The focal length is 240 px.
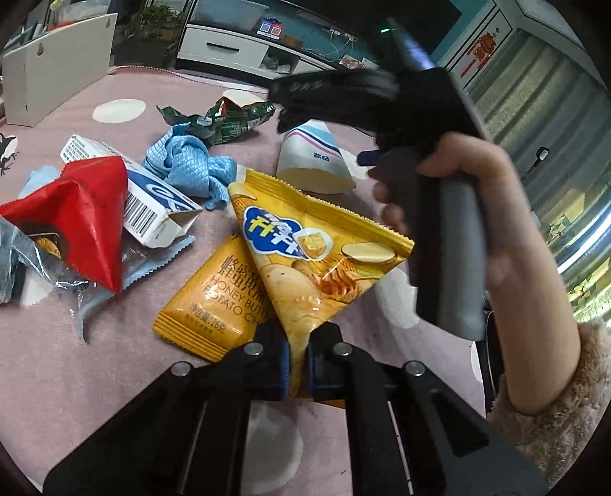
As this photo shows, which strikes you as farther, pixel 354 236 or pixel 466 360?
pixel 466 360

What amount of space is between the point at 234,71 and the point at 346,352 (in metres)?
1.830

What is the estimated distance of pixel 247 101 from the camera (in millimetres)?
310

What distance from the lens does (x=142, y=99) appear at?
0.704ft

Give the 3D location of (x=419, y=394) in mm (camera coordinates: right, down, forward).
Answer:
(37, 44, 53)

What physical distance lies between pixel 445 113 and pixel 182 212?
0.143 meters

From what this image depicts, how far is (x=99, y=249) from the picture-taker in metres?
0.076

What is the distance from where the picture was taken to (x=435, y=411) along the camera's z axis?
45 millimetres

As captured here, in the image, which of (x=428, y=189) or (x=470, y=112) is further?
(x=428, y=189)

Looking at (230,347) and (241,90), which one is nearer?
(230,347)

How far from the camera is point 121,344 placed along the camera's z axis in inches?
3.85

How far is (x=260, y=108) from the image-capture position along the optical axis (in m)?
0.218

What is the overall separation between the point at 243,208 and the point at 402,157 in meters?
0.099

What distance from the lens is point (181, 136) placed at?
14.2cm

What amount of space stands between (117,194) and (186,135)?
0.314ft

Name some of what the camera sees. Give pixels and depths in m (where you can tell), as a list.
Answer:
- yellow chip bag (317, 252): 0.121 m
- green wrapper (225, 118): 0.195 m
- white carton (149, 202): 0.104 m
- blue cloth (187, 164): 0.143 m
- red wrapper (88, 218)
- pink dotted blanket (57, 343)

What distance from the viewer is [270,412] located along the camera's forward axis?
11.6cm

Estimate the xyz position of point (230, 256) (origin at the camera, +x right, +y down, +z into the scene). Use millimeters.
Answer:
(-38, 6, 130)
